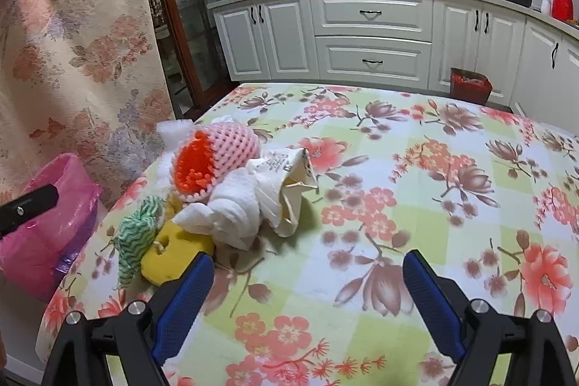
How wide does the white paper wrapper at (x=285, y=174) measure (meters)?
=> 0.054
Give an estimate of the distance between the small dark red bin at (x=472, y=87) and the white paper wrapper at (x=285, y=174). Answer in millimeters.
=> 1388
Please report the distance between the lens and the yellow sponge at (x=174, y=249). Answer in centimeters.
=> 19.7
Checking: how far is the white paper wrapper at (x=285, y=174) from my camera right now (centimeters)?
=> 20.8
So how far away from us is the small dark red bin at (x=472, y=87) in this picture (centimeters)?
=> 111.4
